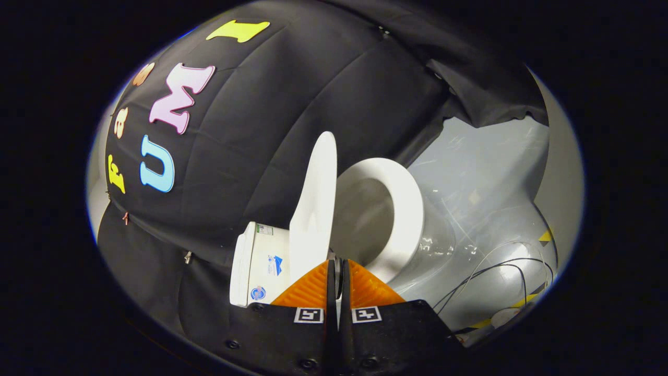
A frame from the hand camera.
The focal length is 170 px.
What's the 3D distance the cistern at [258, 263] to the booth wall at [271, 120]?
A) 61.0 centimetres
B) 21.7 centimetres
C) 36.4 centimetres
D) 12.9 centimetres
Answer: A) 61.0 centimetres
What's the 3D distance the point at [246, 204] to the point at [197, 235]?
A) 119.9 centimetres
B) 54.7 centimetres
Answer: B) 54.7 centimetres
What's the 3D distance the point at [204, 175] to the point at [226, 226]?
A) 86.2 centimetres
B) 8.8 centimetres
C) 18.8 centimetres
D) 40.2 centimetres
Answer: D) 40.2 centimetres
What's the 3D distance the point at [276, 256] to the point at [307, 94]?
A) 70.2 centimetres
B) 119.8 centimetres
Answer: A) 70.2 centimetres
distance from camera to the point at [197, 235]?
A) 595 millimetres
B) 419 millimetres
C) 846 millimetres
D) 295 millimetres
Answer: C) 846 millimetres
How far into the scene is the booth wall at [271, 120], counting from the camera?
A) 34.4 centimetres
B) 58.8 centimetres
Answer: B) 58.8 centimetres
